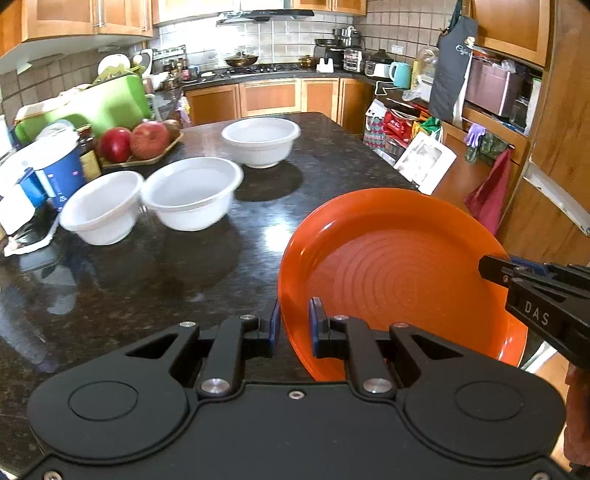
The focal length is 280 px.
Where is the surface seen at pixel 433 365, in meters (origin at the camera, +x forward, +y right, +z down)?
(0.064, 0.037, 0.035)

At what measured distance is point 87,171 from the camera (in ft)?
1.163

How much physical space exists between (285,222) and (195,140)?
370 millimetres

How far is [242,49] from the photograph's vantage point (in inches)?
96.82

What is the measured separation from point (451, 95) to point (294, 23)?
2.167 meters

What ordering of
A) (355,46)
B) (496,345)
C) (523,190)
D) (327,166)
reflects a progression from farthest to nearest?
(355,46), (523,190), (327,166), (496,345)

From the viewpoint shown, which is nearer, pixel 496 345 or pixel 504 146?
pixel 496 345

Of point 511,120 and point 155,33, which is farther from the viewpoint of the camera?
point 155,33

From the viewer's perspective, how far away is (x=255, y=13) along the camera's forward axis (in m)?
1.908

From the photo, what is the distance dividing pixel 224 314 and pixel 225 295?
2.2 centimetres

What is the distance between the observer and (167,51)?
6.933 ft

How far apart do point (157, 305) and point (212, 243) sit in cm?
10.3

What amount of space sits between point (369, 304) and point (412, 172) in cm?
160.3

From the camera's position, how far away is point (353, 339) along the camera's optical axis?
0.087 metres

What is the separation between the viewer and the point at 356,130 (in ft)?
9.521

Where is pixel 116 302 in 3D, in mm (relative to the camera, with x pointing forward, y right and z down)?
(243, -196, 67)

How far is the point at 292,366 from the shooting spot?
20.7cm

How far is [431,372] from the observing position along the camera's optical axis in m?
0.061

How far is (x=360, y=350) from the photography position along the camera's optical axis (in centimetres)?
7.8

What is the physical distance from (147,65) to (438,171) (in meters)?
2.715

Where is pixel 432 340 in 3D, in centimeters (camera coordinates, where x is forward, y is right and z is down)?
(8.2, 4.6, 3.4)

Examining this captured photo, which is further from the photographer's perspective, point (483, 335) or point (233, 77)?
point (233, 77)

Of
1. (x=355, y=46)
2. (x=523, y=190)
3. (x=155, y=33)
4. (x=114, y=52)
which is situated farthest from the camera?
(x=355, y=46)
